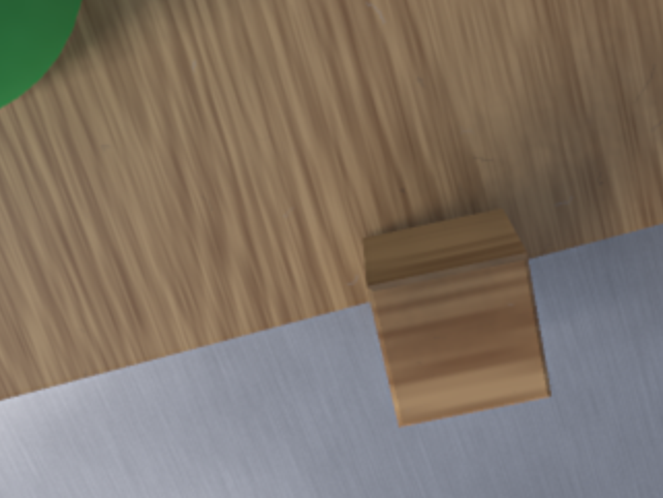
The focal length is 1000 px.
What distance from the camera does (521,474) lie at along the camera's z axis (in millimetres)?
243

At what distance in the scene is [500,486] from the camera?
244mm

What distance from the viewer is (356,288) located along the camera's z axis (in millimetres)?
226

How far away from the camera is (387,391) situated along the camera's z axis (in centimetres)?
23.6

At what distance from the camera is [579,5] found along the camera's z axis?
20.6 cm
